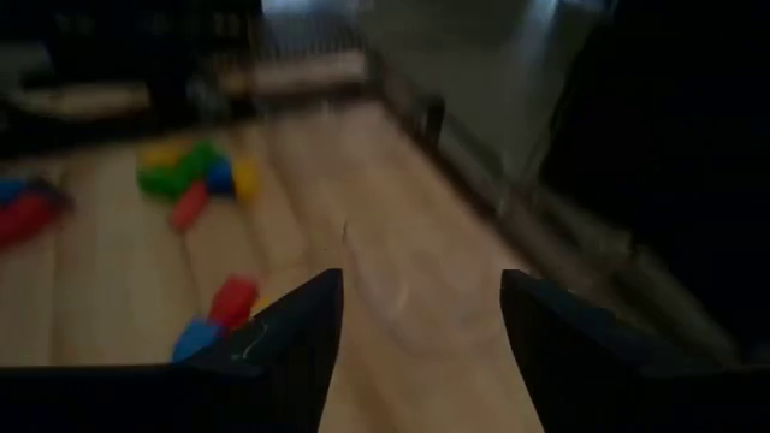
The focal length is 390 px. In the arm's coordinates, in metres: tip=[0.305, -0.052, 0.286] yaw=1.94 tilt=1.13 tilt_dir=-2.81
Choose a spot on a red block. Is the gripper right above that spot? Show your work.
Red block: pixel (234, 301)
Going straight down, the gripper lands: below the image
Offset right in the image ≈ -0.151 m
Offset up in the image ≈ 0.154 m
Image right, in the arm's axes = (cos(yaw), sin(yaw)) = (cos(1.94), sin(1.94)) = (-0.361, 0.933)
Image up, in the arm's axes = (-sin(yaw), cos(yaw)) = (-0.933, -0.361)
Move = offset right · image right + offset up · image up = -0.151 · (-0.361, 0.933) + 0.154 · (-0.933, -0.361) = (-0.089, -0.196) m
Target = tip + move = (0.305, -0.052) + (-0.089, -0.196) = (0.216, -0.248) m
Length of the move = √((-0.089)² + (-0.196)²) = 0.215 m
Lined up (within 0.02 m)? 0.215 ≥ 0.02, so no
